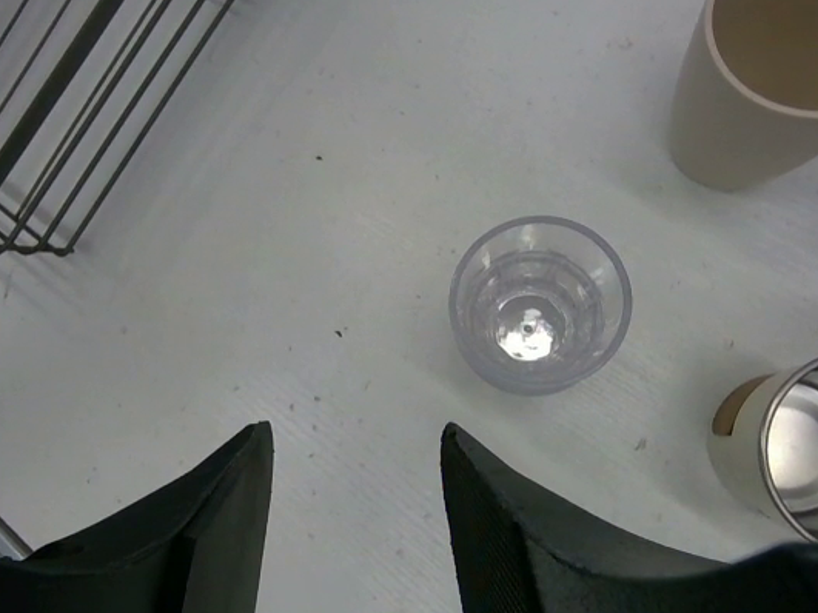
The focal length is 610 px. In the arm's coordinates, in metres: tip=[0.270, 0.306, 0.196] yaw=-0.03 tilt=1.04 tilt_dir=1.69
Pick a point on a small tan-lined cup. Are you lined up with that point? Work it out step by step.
Small tan-lined cup: at (800, 428)
Going straight down, the gripper lands at: (444, 434)
Error right in the image ≈ 0.168 m
Error up in the image ≈ 0.002 m
Image right, in the arm's axes = (cos(yaw), sin(yaw)) = (cos(-0.03), sin(-0.03)) = (1.000, -0.030)
Image up, in the arm's axes = (-sin(yaw), cos(yaw)) = (0.030, 1.000)
Move = error right × image right + error up × image up = 0.168 × (1.000, -0.030) + 0.002 × (0.030, 1.000) = (0.168, -0.003) m
Target = tip + move = (0.270, 0.306) + (0.168, -0.003) = (0.438, 0.303) m
Length of the move = √(0.168² + (-0.003)²) = 0.168 m
Lined up (within 0.02 m)? 0.168 ≥ 0.02, so no
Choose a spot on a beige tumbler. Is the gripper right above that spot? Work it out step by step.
Beige tumbler: at (755, 111)
Going straight down, the gripper lands at: (444, 434)
Error right in the image ≈ 0.126 m
Error up in the image ≈ 0.112 m
Image right, in the arm's axes = (cos(yaw), sin(yaw)) = (cos(-0.03), sin(-0.03)) = (1.000, -0.030)
Image up, in the arm's axes = (-sin(yaw), cos(yaw)) = (0.030, 1.000)
Move = error right × image right + error up × image up = 0.126 × (1.000, -0.030) + 0.112 × (0.030, 1.000) = (0.129, 0.108) m
Target = tip + move = (0.270, 0.306) + (0.129, 0.108) = (0.399, 0.414) m
Length of the move = √(0.129² + 0.108²) = 0.168 m
Lined up (within 0.02 m)? 0.168 ≥ 0.02, so no
